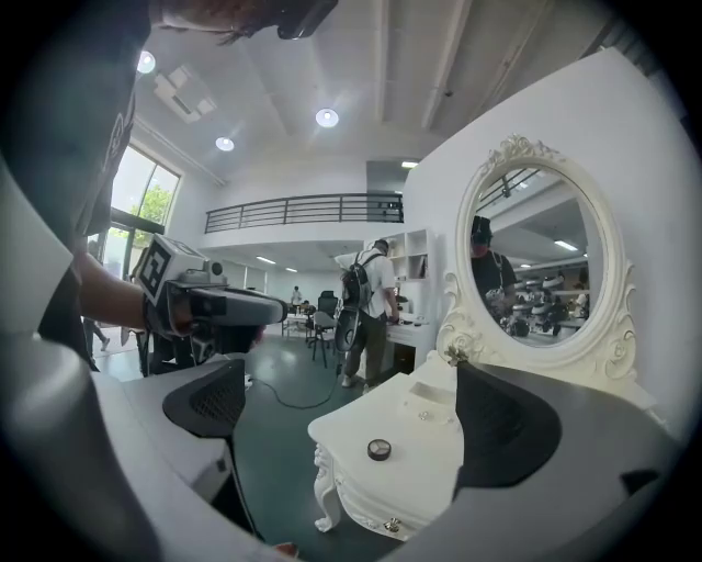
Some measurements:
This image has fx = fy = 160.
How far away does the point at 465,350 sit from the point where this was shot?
Depth: 44 cm.
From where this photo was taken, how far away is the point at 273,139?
Approximately 366 cm.
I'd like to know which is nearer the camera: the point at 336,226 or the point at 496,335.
The point at 496,335 is nearer.
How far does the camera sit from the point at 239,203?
Looks like 406 cm.
